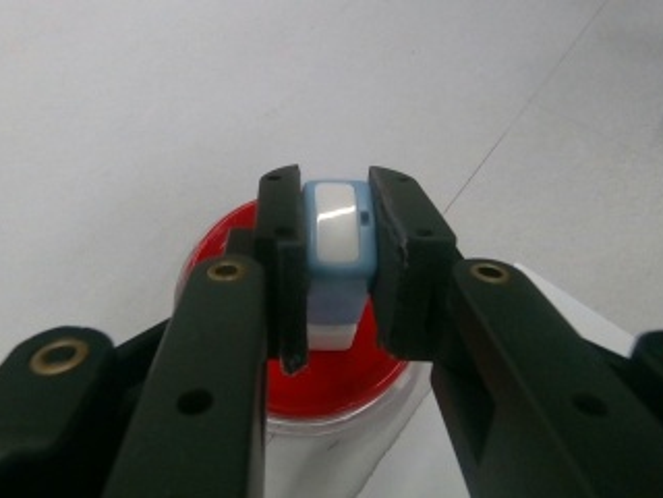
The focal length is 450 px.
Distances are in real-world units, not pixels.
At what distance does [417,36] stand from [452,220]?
0.373ft

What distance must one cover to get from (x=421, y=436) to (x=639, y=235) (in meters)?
0.12

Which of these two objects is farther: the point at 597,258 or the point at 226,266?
the point at 597,258

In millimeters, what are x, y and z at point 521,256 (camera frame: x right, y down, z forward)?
(69, 3, 170)

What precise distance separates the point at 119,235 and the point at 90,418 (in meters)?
0.12

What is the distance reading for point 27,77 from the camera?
0.648 ft

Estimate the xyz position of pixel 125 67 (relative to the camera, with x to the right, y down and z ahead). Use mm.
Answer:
(-97, -86, 205)

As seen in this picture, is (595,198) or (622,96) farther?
(622,96)

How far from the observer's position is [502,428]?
0.06 m

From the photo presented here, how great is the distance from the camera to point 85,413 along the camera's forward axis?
5.2 cm

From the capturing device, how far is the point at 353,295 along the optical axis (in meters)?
0.10

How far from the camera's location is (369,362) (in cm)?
13.1

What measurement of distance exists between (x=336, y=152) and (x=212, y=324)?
13.6 centimetres

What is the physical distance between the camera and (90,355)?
2.32 inches

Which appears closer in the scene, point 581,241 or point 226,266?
point 226,266

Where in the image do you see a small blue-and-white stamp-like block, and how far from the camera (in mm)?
(338, 233), 99 mm

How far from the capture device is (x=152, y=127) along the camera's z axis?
0.617 feet

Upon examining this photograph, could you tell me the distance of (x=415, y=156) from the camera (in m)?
0.19
